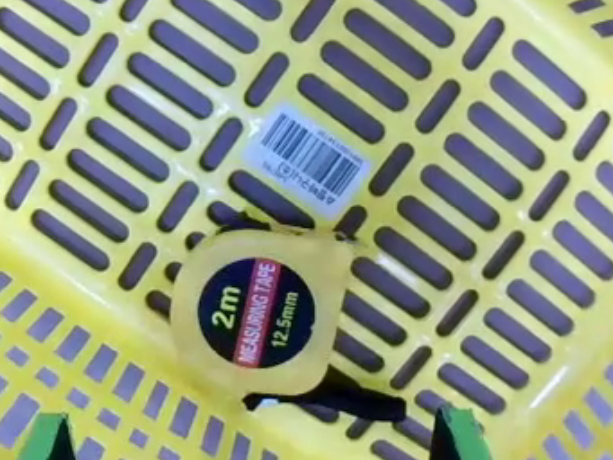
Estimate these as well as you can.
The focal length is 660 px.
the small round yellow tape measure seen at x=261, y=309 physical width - 2 inches
